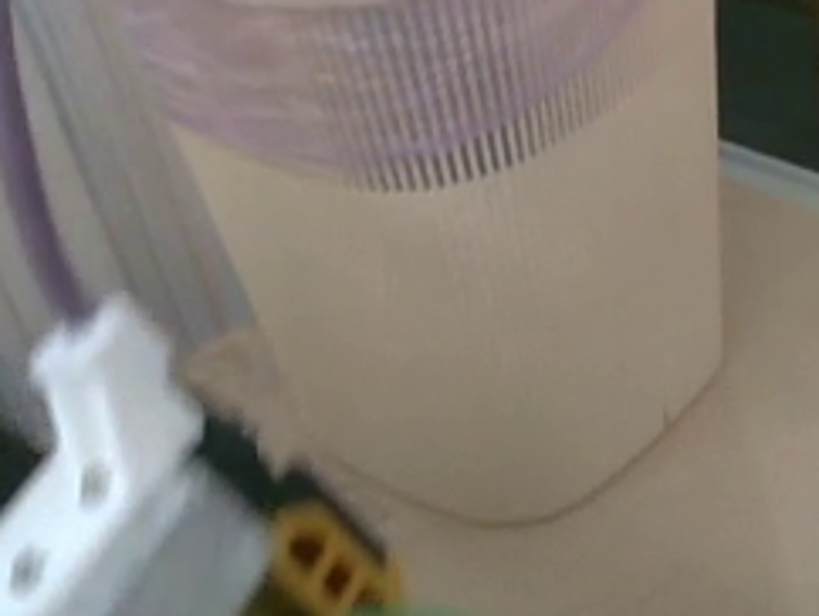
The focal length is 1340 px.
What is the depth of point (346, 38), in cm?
49.4
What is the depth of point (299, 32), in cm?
49.8
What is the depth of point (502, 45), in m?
0.50
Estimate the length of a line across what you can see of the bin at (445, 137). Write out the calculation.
Physical size ≈ 24.5 cm
Edges: (180, 145), (715, 137)
Size in the image = √((715 − 180)² + (145 − 137)²) = 535 px
